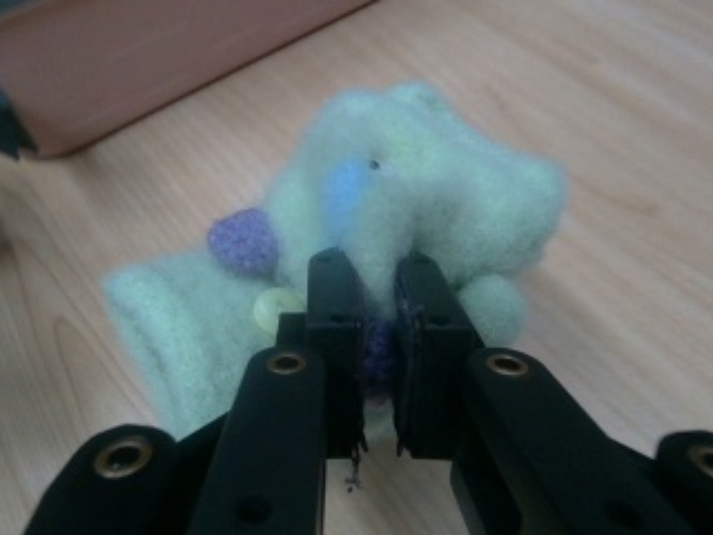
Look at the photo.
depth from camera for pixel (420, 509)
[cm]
15.8 cm
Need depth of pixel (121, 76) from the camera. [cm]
20.6 cm
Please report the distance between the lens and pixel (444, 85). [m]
0.251 m
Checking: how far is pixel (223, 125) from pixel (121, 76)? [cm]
5.0 cm
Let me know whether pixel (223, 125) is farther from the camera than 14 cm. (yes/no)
yes
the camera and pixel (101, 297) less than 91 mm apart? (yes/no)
no
